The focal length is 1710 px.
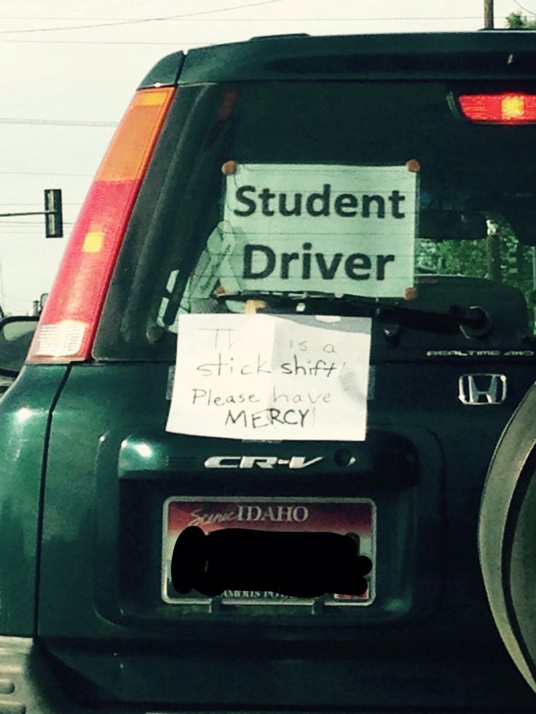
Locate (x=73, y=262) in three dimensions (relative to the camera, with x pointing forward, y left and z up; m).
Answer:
(3.64, 0.41, 0.20)

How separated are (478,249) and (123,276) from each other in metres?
0.80

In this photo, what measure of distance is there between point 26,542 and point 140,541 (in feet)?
0.80

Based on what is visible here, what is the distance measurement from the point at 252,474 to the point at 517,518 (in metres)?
0.57

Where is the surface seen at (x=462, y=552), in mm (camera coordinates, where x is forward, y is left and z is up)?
(3340, -379, -383)

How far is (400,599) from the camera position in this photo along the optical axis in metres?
3.32

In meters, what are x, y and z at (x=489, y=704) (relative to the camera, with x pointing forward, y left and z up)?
(3.32, -0.43, -0.67)

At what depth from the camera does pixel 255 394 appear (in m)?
3.40

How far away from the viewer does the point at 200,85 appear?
3.59 meters

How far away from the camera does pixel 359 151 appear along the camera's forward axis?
11.5 feet

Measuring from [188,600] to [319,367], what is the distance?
0.53 m

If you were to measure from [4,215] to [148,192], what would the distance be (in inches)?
2487

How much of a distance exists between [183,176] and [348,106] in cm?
37

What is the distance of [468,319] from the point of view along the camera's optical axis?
3443mm

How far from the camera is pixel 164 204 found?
3559mm

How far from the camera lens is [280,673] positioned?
335 cm

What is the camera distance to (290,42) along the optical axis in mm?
3590

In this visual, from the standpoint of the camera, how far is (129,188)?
11.8 feet
